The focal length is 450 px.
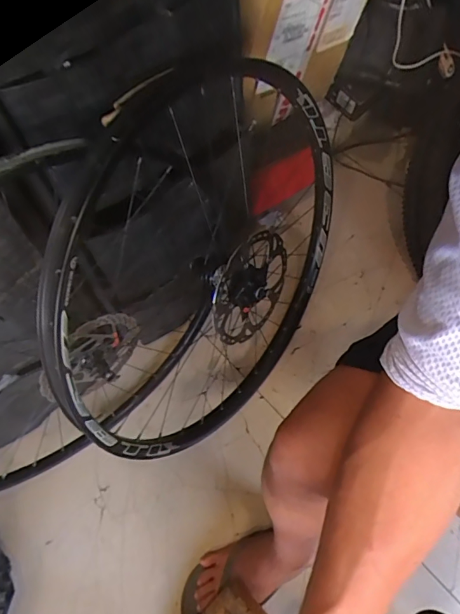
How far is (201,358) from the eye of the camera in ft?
3.030

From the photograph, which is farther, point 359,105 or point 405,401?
point 359,105

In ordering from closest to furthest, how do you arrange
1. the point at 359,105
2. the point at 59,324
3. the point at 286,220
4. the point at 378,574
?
1. the point at 378,574
2. the point at 59,324
3. the point at 359,105
4. the point at 286,220

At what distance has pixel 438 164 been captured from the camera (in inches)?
35.27

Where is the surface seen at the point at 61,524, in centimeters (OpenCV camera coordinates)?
(-30.1, 38.8, 79.7)

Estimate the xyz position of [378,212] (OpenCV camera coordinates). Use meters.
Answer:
(0.358, -0.228, 1.075)

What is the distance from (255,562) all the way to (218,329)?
38.5 cm

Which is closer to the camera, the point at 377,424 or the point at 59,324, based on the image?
the point at 377,424

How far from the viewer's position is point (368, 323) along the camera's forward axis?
952 mm

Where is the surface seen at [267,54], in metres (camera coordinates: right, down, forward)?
(0.058, -0.395, 0.696)

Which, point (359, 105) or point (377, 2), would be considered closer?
point (377, 2)

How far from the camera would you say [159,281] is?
0.767 meters

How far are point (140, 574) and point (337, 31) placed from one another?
101.4cm

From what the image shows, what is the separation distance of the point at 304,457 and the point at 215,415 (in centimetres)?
46.2

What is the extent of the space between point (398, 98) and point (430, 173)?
333 millimetres

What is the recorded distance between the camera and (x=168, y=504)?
2.692 feet

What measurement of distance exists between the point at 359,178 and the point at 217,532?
2.908ft

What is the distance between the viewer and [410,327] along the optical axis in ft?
0.987

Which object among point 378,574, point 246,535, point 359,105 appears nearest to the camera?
point 378,574

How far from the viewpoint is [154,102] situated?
1.482 ft

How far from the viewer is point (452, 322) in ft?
0.869

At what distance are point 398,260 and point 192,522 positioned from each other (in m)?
0.700

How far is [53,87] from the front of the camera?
436 mm
